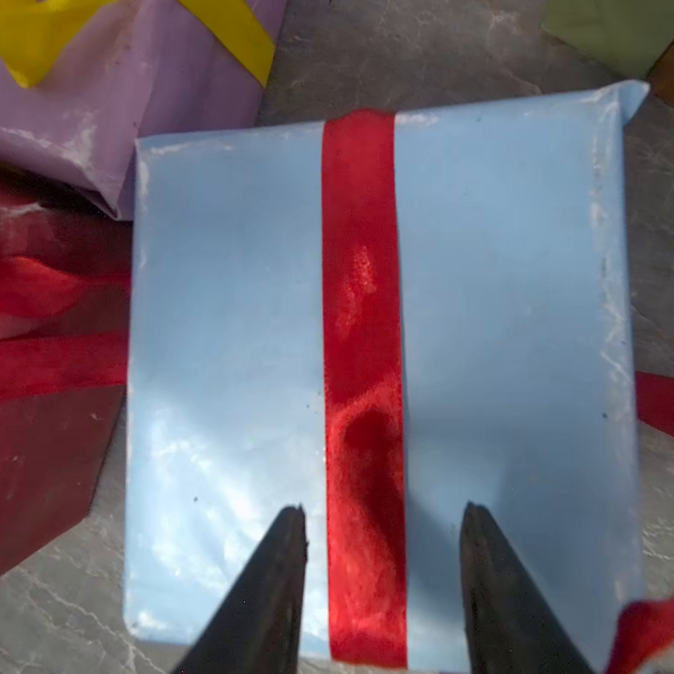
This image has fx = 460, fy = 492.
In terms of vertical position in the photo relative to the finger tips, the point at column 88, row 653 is further down.
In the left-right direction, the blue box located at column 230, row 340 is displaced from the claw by 4.0 cm left.
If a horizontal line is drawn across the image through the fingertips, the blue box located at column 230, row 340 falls above it.
